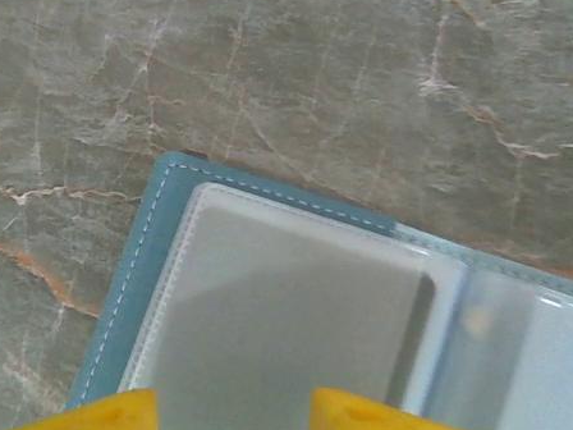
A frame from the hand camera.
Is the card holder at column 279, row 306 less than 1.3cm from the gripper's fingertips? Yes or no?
No
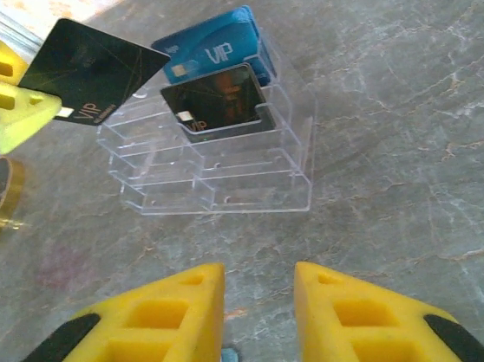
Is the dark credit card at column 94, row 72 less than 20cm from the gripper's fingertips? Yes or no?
Yes
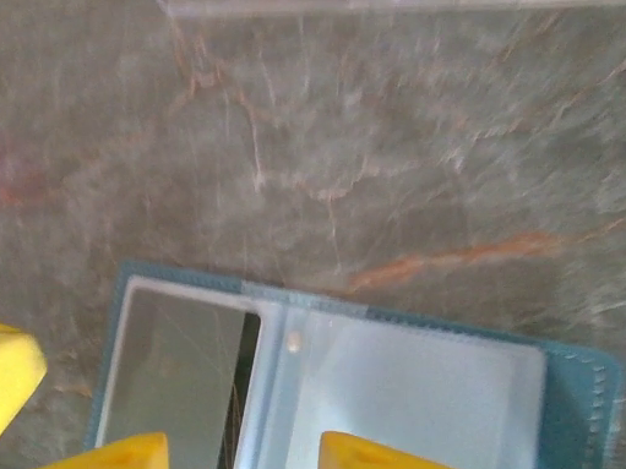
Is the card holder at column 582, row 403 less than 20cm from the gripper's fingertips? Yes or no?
Yes
